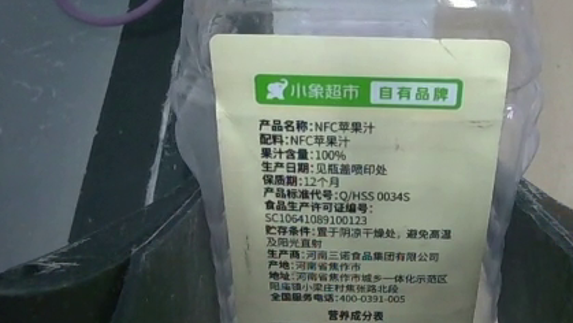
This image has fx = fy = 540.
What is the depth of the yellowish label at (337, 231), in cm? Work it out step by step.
Physical size ≈ 5.0 cm
Opposite edges: (229, 231), (486, 231)
Apparent size = 486 - 229 = 257 px
Depth = focal length * physical size / apparent size = 540 * 5.0 / 257 = 10.5 cm
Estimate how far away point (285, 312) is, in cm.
11.1
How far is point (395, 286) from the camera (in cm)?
11.0
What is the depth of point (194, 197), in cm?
11.1
